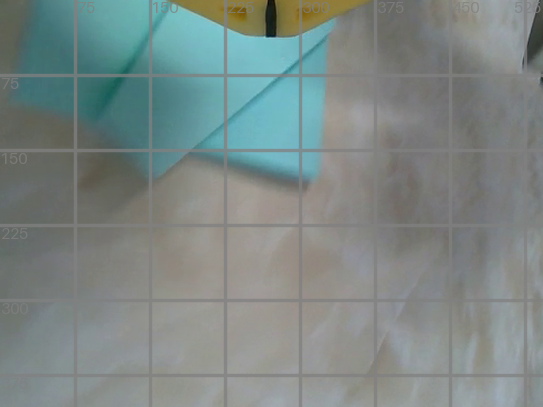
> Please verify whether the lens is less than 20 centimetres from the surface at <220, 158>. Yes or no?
Yes.
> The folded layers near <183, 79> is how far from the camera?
11.5 centimetres.
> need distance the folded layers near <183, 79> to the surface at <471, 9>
23.5 centimetres.
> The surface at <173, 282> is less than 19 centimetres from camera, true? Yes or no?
Yes.
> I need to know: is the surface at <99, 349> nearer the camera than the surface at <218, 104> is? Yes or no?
Yes.
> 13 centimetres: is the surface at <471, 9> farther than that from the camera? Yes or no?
Yes.
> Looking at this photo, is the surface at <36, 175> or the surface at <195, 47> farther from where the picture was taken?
The surface at <195, 47>.
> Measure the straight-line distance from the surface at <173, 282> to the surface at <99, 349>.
2.3 centimetres.
